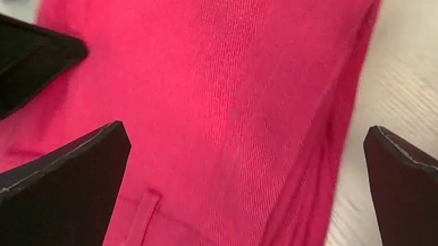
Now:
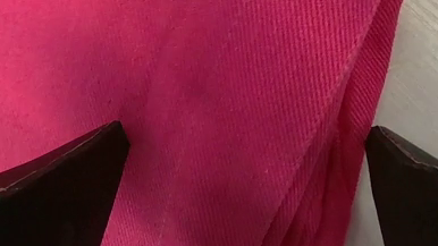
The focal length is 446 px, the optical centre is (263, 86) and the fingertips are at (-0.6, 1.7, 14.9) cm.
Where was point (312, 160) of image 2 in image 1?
[309, 145]
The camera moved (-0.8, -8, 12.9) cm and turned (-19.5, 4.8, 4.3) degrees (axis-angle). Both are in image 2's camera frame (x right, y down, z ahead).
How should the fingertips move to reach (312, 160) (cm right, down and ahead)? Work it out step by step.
In image 1: (309, 145)
Lens distortion: small
With the camera's turn undone = (309, 145) rotated by (19.5, -4.8, -4.3) degrees = (270, -11)
Shift in y = -11 - 160 = -171 px
Pixels from centre = -11 - 86 = -97 px
Depth = (focal length × move down - pixels from centre × move ahead) / shift = (446 × (-8) - (-97) × 12.9) / (-171) = (-3568 - (-1251.3)) / (-171) = -2316.7 / (-171) = 13.5 cm
Right of the camera = (x - centre x) × depth / focal length = (312 - 263) × 13.5 / 446 = 1.5 cm
Down from the camera = (y - centre y) × depth / focal length = (160 - 86) × 13.5 / 446 = 2.2 cm
Offset = (right, down, depth) - fingertips = (1.5, 2.2, 13.5) - (-0.6, 1.7, 14.9) = (2.1, 0.5, -1.4) cm
Between the fingers? maybe
